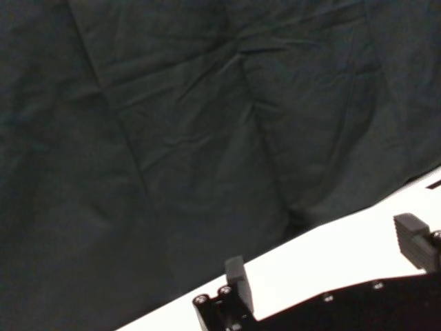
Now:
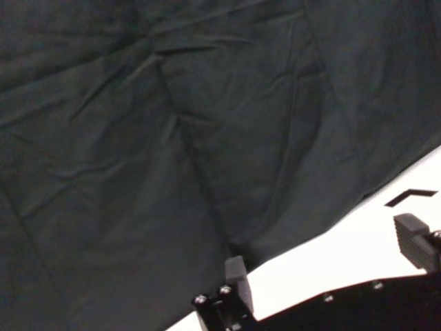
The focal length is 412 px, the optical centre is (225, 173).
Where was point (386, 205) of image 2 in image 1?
[427, 187]
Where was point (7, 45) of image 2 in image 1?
[139, 46]
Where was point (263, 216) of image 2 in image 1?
[317, 189]
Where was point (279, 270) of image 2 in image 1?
[327, 233]
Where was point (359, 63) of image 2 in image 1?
[411, 63]
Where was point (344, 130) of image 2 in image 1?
[394, 121]
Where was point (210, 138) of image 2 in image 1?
[278, 121]
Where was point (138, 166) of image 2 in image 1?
[221, 140]
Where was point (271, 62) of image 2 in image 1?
[333, 61]
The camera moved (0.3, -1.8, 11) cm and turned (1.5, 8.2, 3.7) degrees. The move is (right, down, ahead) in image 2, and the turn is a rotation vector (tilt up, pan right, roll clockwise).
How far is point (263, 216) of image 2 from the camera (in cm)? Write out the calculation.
Same point in image 1: (317, 189)
Lens distortion: small
Corrected for the turn = (317, 189) rotated by (-1.5, -8.2, -3.7) degrees = (258, 195)
Parallax in y = 195 − 216 = -21 px
Pixels from centre = 195 − 173 = 22 px
Depth = (focal length × move down − pixels from centre × move ahead) / parallax = (412 × (-1.8) − 22 × 11) / (-21) = (-741.6 − 242) / (-21) = -983.6 / (-21) = 46.8 cm
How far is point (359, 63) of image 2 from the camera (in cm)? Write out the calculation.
Same point in image 1: (411, 63)
Lens distortion: small
Corrected for the turn = (411, 63) rotated by (-1.5, -8.2, -3.7) degrees = (336, 70)
Parallax in x = 336 − 359 = -23 px
Pixels from centre = 336 − 225 = 111 px
Depth = (focal length × move right − pixels from centre × move ahead) / parallax = (412 × 0.3 − 111 × 11) / (-23) = (123.6 − 1221) / (-23) = -1097.4 / (-23) = 47.7 cm
